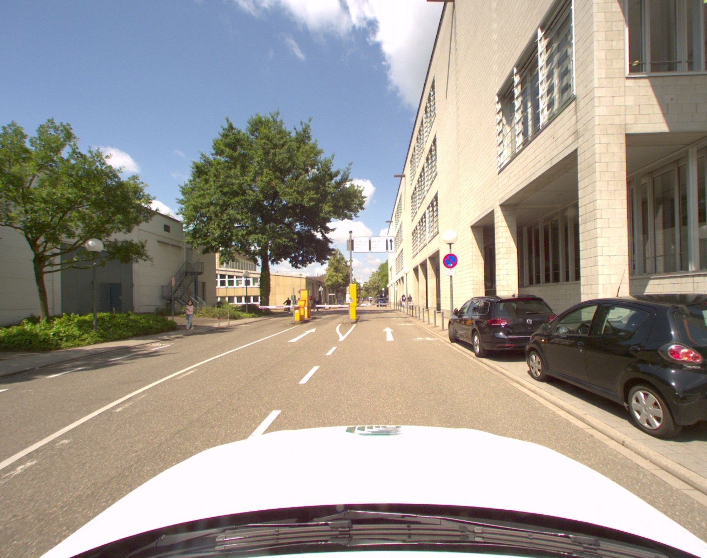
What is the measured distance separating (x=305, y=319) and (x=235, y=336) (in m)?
7.92

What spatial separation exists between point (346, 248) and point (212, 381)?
17.2 meters

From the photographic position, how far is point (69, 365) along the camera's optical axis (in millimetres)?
8964

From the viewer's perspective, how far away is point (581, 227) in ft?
25.2

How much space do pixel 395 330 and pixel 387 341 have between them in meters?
4.00

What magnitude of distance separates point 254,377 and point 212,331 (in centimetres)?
1302

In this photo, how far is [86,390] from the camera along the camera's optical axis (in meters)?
6.17

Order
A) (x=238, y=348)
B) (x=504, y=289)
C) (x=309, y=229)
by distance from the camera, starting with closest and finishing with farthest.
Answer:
(x=238, y=348)
(x=504, y=289)
(x=309, y=229)

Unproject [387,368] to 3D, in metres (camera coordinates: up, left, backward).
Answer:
(-1.86, -0.73, -7.01)

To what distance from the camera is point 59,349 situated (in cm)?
1163

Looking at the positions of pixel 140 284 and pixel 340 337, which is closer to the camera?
pixel 340 337

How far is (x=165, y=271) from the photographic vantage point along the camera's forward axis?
29552mm

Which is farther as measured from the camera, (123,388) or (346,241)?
(346,241)

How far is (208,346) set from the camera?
11.7 metres

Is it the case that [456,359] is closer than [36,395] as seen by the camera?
No

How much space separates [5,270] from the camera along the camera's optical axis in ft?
55.9

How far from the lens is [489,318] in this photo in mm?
7566

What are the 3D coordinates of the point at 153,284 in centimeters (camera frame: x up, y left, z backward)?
(-49, 1583, -2785)

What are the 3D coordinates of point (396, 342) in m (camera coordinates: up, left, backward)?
(-2.13, -1.51, -11.44)

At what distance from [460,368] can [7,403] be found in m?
7.88

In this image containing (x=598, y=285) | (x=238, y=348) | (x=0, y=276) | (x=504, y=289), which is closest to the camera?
(x=598, y=285)

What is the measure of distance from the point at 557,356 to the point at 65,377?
9.53m

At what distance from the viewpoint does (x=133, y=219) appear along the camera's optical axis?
15063 mm
